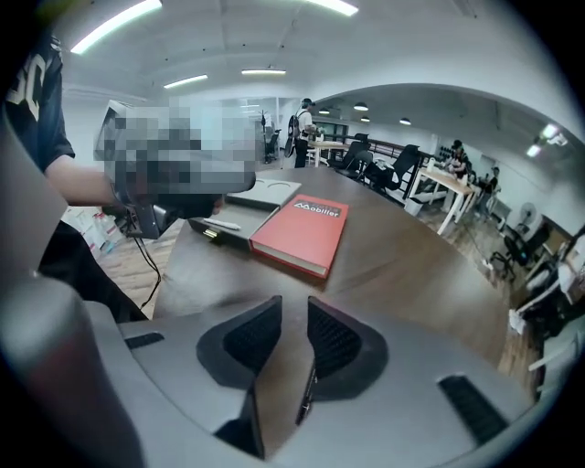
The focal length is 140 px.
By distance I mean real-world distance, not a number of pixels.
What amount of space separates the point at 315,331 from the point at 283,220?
10.51 inches

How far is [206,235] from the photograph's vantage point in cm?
33.4

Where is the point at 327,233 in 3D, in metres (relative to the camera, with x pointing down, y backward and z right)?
(0.003, -0.296, 0.070)

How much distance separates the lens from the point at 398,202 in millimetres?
2076

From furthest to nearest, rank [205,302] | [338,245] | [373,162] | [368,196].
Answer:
[373,162]
[368,196]
[338,245]
[205,302]

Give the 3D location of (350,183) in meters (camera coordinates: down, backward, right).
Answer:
(-0.254, -0.668, 0.286)

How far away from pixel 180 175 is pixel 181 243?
1.011ft

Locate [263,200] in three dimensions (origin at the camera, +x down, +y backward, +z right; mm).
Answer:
(-91, -387, -92)

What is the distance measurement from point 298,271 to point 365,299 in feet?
0.43

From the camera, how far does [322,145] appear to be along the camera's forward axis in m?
2.51

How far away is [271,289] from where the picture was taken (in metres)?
0.23

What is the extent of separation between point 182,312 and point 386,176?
8.198ft

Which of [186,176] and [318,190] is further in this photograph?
[318,190]

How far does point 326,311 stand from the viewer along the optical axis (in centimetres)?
8.0

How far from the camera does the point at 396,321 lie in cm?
17.6

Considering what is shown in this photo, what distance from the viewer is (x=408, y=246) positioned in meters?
0.31

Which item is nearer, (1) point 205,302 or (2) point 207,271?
(1) point 205,302

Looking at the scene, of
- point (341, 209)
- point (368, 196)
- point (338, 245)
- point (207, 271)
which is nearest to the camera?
point (207, 271)

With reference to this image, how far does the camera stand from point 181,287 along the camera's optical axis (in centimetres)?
21.4

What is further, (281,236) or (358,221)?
(358,221)

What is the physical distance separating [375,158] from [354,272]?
2.31m

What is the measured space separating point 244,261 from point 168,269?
18.6 cm

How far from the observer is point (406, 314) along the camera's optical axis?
181 millimetres
